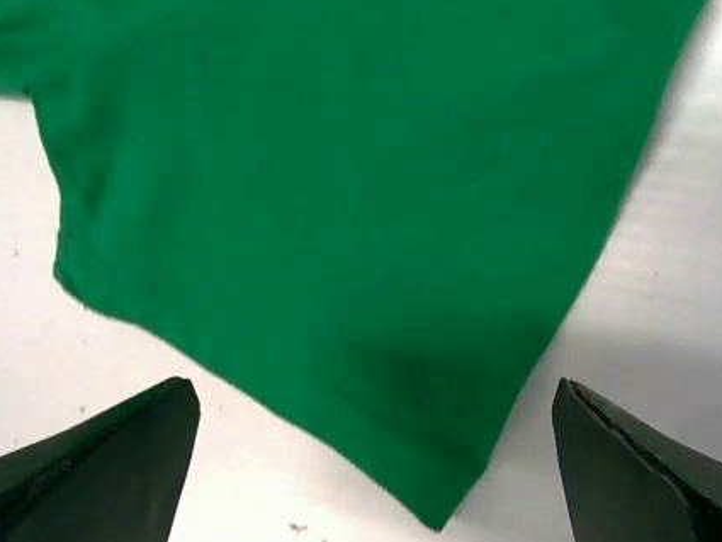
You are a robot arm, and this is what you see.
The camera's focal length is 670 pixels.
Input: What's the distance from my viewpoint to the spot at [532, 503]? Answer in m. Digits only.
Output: 0.195
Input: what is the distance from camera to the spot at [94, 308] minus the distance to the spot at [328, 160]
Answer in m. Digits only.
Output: 0.066
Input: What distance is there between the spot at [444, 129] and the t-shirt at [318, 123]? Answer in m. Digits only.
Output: 0.038
